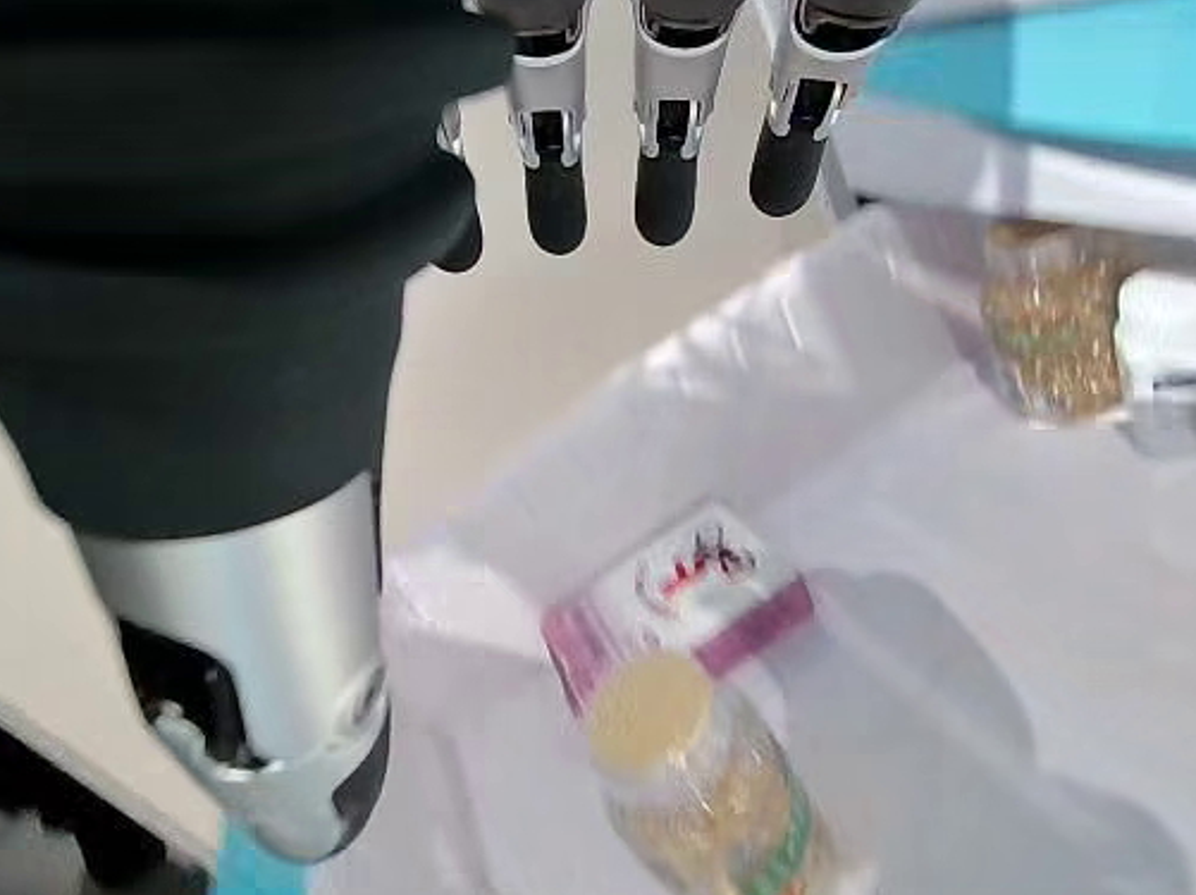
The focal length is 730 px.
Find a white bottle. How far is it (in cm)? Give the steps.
Location: (1187, 354)
Opposite edges: (1186, 275), (1186, 452)
Apparent size = 452 - 275 = 177 px
Physical size: about 6.9 cm
Depth = focal length * physical size / apparent size = 730 * 6.9 / 177 = 28.5 cm
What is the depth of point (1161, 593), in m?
0.25
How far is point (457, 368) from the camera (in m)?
0.59
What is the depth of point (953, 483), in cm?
32.2
